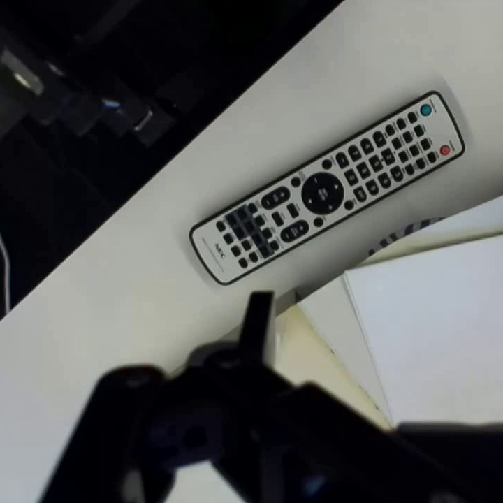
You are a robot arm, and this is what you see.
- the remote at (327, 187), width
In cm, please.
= 5.0
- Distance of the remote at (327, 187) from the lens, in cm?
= 37.6
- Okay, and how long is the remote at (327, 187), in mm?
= 211
